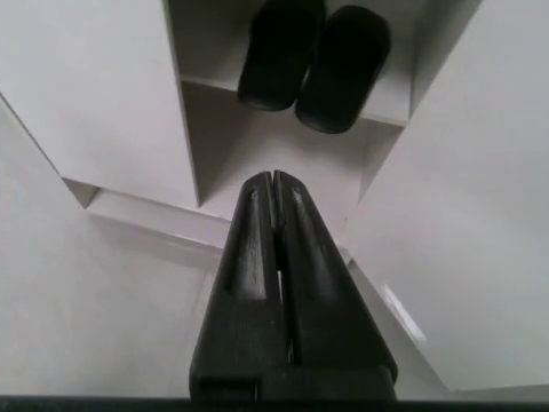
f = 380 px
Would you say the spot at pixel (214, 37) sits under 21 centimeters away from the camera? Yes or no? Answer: no
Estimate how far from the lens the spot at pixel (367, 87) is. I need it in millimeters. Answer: 433 millimeters
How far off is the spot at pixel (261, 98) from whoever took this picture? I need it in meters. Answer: 0.437 meters
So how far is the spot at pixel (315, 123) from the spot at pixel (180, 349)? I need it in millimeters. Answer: 440 millimeters
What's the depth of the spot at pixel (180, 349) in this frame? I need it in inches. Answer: 24.6 inches
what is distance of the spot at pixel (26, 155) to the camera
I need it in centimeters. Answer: 78.0 centimeters
